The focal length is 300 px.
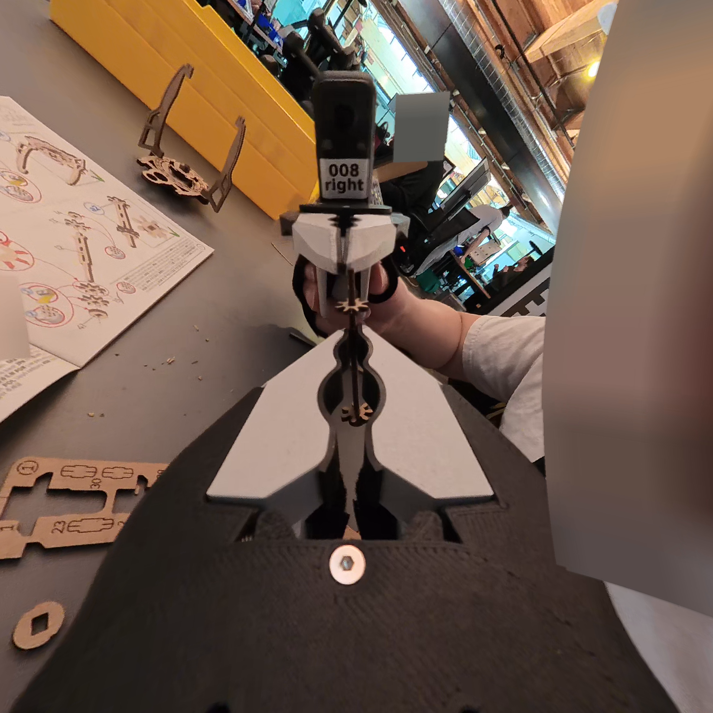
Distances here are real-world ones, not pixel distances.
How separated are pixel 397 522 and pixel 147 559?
179 mm

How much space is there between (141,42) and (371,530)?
0.482 meters

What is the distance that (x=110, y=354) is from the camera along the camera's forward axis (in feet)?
0.472

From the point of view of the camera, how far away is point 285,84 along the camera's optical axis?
86.1 centimetres

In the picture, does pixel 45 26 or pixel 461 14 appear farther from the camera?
pixel 461 14

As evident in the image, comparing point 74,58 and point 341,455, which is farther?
point 74,58

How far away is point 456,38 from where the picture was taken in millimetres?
4655

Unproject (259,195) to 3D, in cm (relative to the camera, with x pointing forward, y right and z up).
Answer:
(37.2, -12.1, 20.0)

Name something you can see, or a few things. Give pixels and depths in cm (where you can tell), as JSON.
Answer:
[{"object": "thin wooden axle", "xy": [355, 377]}, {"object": "wooden parts sheet", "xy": [69, 501], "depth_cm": 10.4}, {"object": "yellow bin", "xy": [193, 88], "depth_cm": 31.1}, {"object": "open instruction sheet", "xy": [77, 250], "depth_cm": 16.1}]

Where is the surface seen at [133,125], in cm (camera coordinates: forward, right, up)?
(28.4, -21.2, 21.9)

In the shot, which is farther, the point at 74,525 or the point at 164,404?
the point at 164,404

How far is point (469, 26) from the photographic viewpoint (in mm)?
4254

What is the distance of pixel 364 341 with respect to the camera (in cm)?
12.1

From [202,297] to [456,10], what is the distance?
640.1 centimetres

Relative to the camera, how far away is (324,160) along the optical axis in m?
0.233

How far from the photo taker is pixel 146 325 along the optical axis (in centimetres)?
16.7

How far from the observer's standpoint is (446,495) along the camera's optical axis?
65mm

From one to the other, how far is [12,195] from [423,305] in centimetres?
35.0
